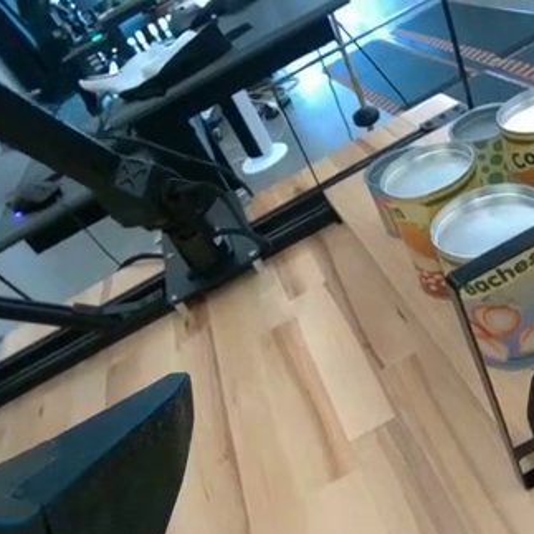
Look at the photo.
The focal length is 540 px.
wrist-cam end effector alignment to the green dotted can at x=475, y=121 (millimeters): right by 132; up by 37
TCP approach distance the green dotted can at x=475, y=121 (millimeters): 417
